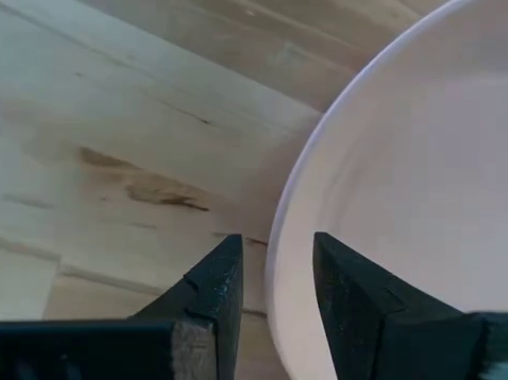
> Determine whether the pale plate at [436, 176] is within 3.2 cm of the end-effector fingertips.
no
